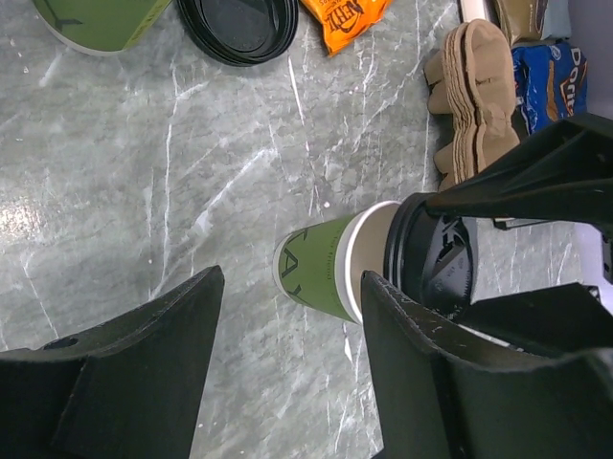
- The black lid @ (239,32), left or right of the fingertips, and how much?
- left 1.8 inches
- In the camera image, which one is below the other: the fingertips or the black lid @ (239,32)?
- the fingertips
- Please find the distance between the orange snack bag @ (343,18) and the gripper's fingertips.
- 11.8 inches
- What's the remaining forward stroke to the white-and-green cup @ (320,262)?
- 2.3 inches
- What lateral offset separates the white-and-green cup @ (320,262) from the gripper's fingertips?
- right 0.6 inches
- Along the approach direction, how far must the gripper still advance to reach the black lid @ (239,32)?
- 8.5 inches
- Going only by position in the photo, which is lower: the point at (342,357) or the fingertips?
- the point at (342,357)
